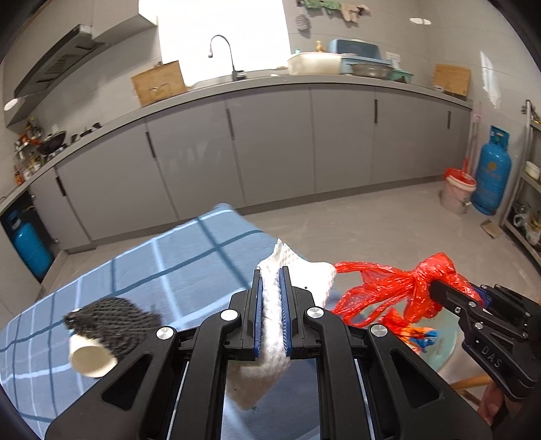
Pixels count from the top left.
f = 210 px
z offset the point at (281, 128) from the point at (190, 276): 27.2 inches
measured depth of the point at (132, 169): 37.8 inches
est. distance the point at (132, 169) to the point at (346, 112): 48.2 inches
range the point at (190, 276) to the point at (229, 240): 3.7 inches
